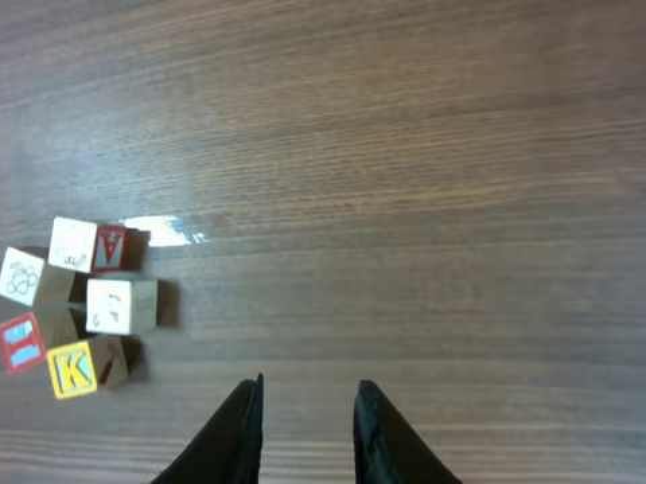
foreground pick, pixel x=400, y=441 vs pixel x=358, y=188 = pixel x=400, y=441
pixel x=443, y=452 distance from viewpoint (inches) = 9
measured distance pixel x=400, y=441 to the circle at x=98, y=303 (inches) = 9
